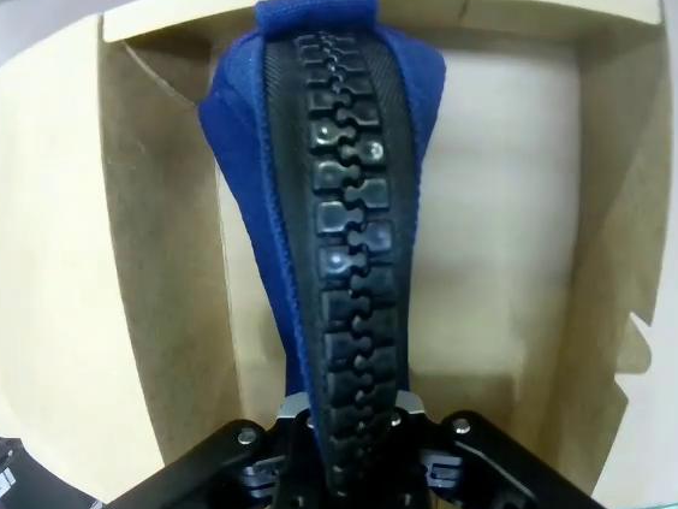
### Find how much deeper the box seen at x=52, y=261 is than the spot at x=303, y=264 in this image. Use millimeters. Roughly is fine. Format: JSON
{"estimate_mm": 71}

